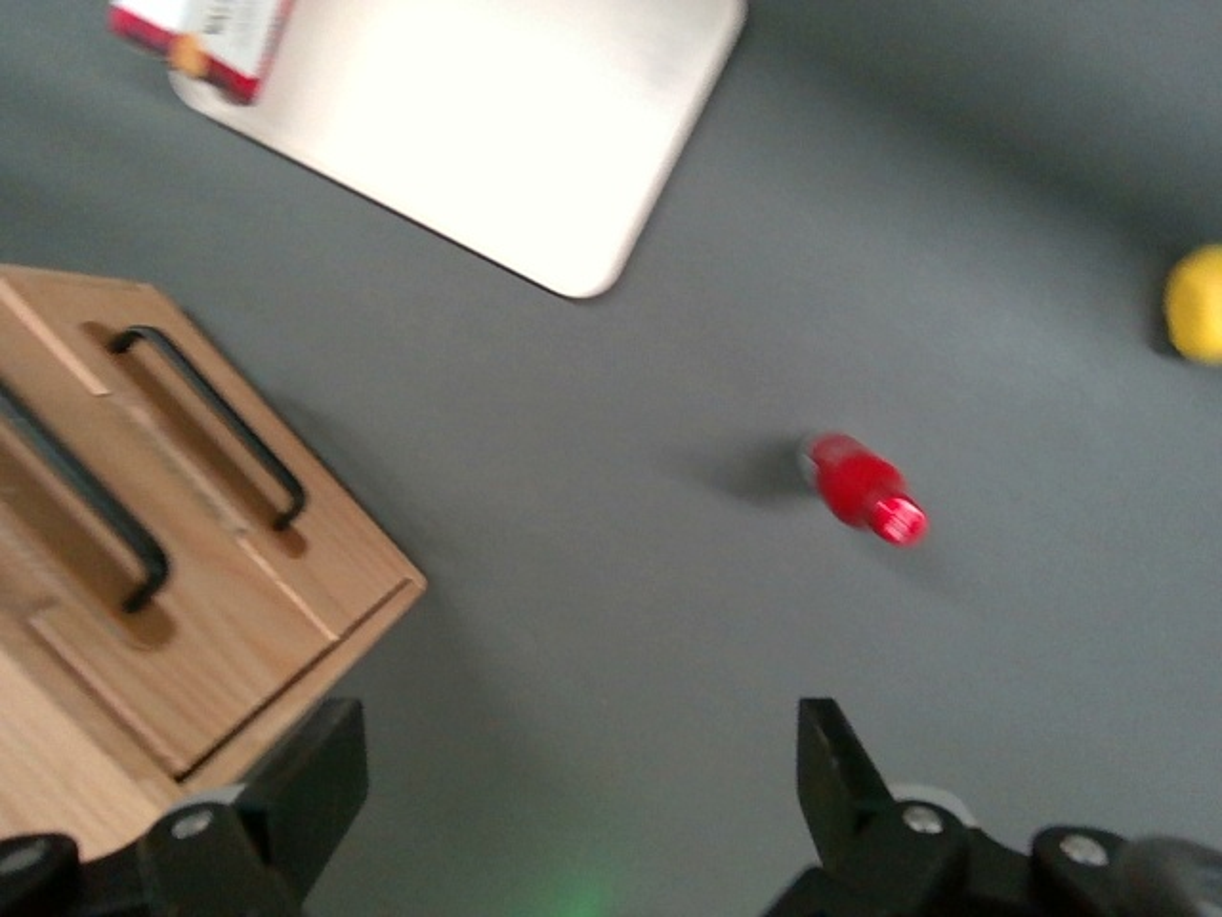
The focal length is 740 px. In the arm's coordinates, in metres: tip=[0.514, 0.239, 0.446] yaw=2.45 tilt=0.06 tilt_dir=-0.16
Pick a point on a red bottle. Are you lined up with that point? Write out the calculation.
Red bottle: pixel (863, 488)
Going straight down, the gripper lands at: (638, 435)
Gap right in the picture ≈ 0.146 m
Gap up in the picture ≈ -0.017 m
Picture right, in the arm's axes = (cos(yaw), sin(yaw)) = (cos(2.45), sin(2.45)) = (-0.770, 0.638)
Picture up, in the arm's axes = (-sin(yaw), cos(yaw)) = (-0.638, -0.770)
Move = gap right × picture right + gap up × picture up = 0.146 × (-0.770, 0.638) + (-0.017) × (-0.638, -0.770) = (-0.102, 0.106) m
Target = tip + move = (0.514, 0.239) + (-0.102, 0.106) = (0.412, 0.345) m
Length of the move = √((-0.102)² + 0.106²) = 0.147 m
Lined up (within 0.02 m)? 0.147 ≥ 0.02, so no
